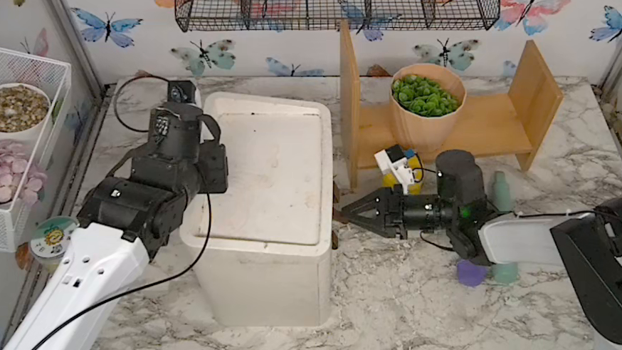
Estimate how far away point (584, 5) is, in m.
1.11
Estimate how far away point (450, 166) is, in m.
0.78
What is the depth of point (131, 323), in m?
0.89
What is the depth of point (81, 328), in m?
0.45
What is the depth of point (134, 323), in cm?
89.2
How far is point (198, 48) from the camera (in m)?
1.21
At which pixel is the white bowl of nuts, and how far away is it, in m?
(8, 110), 0.736 m
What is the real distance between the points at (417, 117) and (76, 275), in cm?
61.0
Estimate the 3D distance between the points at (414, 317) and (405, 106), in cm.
35.6
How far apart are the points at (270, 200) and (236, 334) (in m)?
0.27
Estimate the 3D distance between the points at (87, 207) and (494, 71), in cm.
99.7
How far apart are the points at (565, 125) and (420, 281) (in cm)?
50.3
